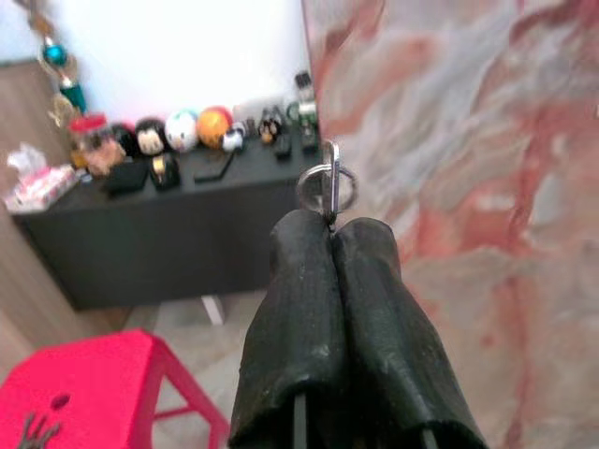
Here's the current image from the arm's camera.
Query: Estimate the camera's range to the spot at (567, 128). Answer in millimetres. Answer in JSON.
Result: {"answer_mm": 200}
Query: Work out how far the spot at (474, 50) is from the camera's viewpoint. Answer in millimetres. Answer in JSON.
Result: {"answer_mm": 181}
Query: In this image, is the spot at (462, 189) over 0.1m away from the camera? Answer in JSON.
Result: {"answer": true}
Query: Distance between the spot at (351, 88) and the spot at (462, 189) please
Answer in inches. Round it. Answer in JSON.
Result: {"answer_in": 3}
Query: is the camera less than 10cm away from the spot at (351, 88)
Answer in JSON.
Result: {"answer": false}
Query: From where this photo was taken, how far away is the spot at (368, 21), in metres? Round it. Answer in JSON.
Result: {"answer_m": 0.17}
